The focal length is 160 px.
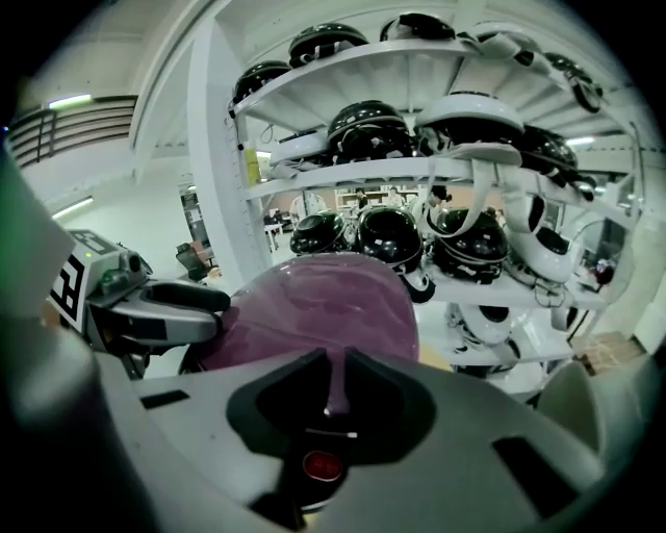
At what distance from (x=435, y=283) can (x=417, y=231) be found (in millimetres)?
232

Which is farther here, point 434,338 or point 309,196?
point 309,196

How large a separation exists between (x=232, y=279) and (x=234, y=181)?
517mm

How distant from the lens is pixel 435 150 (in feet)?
1.241

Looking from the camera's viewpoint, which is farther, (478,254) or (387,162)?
(478,254)

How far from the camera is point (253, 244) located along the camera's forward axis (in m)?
0.763

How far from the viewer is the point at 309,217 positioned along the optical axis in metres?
0.913

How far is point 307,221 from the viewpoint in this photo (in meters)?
0.880

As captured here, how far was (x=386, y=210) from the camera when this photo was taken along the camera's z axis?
67.3 cm

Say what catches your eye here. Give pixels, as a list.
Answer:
- red button (319, 466)

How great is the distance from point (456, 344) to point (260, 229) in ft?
3.954

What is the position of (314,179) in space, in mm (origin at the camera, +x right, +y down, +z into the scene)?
(-65, -308, 498)

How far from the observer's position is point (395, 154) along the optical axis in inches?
15.96

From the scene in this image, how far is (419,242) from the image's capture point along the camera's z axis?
60.7 cm

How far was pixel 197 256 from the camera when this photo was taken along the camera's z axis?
107.44 inches

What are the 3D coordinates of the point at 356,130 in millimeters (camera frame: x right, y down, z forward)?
(65, -392, 359)

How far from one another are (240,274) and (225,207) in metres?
0.338

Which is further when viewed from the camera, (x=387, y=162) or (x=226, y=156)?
(x=226, y=156)
